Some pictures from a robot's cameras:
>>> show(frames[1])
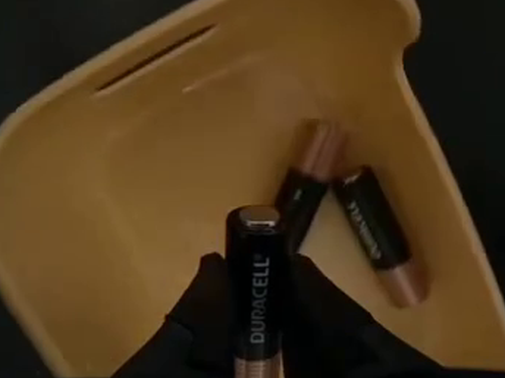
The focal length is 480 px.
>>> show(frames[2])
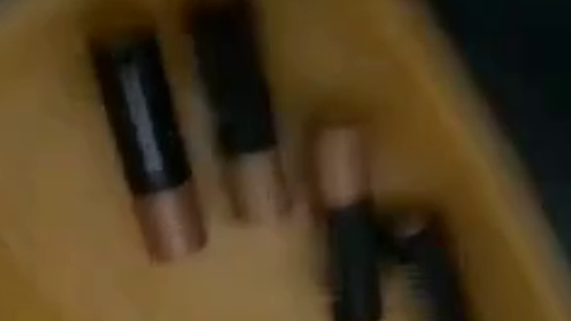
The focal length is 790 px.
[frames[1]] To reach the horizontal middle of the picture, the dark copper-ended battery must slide left.
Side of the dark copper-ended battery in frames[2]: left.
